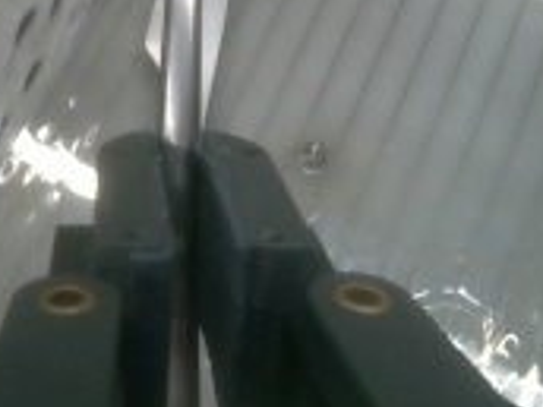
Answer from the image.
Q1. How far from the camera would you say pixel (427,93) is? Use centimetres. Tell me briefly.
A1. Pixel (427,93) has a depth from the camera of 19.9 centimetres.

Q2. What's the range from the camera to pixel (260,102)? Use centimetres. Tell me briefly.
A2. In camera coordinates, pixel (260,102) has a depth of 19.2 centimetres.

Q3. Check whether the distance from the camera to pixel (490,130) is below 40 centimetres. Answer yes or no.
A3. Yes.

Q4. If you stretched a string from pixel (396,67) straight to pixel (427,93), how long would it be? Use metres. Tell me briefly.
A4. Going straight from pixel (396,67) to pixel (427,93) covers 0.011 metres.

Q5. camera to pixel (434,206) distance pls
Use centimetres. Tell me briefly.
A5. From the lens, pixel (434,206) is about 19.1 centimetres away.

